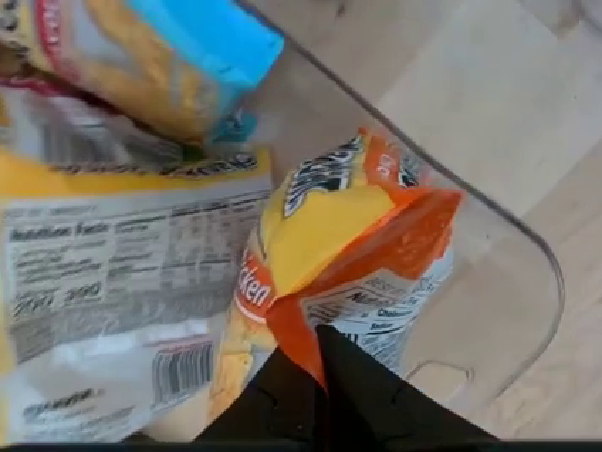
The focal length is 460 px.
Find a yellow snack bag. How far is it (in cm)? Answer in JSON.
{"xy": [108, 243], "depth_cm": 15.0}
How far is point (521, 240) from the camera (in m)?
0.24
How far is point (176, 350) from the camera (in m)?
0.18
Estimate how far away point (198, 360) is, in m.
0.19
